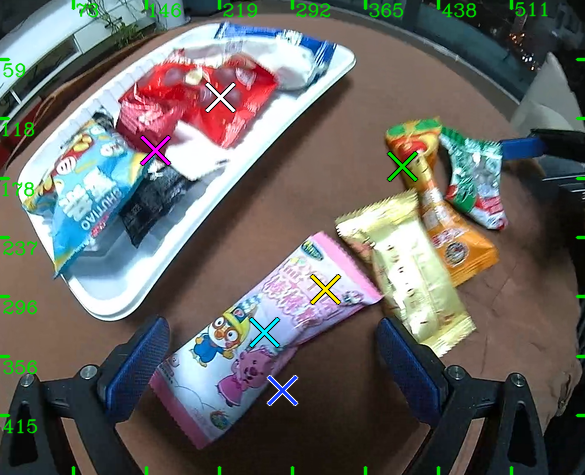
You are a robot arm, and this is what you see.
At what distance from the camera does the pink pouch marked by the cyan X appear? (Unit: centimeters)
Approximately 11.4 cm.
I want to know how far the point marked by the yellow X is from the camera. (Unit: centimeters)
Approximately 12.0 cm.
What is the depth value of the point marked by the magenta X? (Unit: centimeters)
Approximately 13.3 cm.
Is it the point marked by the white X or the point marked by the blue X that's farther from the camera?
The point marked by the white X.
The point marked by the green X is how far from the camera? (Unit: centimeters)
Approximately 15.8 cm.
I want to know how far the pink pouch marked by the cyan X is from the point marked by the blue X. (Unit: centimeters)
Approximately 3.2 cm.
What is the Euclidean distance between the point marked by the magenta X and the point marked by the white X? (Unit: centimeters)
Approximately 5.8 cm.
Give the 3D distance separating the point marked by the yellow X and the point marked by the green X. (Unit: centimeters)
Approximately 10.2 cm.
